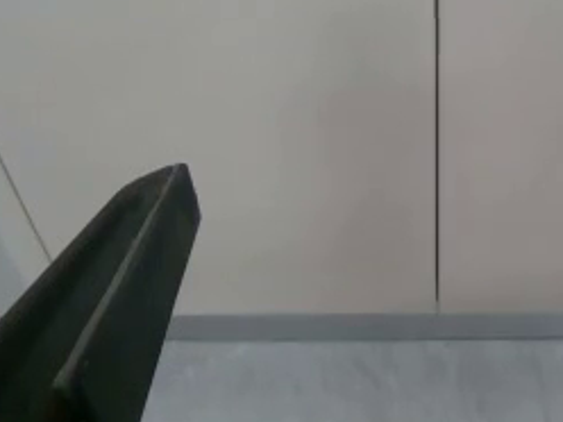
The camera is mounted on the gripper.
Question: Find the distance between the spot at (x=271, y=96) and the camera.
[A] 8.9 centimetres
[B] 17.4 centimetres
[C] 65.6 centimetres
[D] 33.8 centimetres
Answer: C

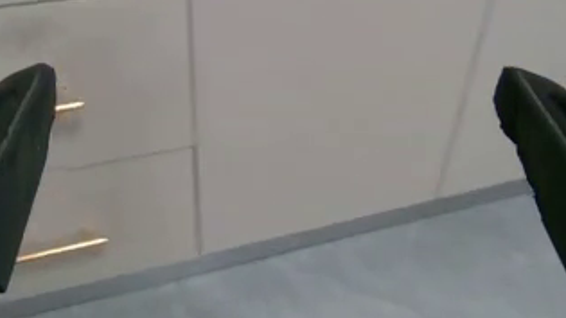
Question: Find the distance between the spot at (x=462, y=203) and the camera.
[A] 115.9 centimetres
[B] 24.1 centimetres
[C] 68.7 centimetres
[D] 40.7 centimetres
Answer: A

